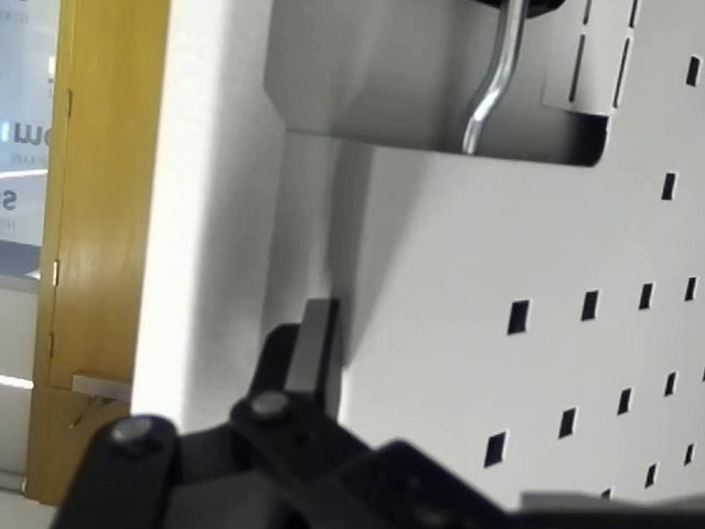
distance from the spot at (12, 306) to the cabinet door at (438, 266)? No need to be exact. 334 cm
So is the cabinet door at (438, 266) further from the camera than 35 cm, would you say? no
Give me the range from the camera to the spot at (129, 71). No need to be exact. 288 cm
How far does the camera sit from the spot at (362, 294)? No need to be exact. 17 cm
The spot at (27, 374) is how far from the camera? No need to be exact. 324 cm
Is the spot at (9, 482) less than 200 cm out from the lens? no
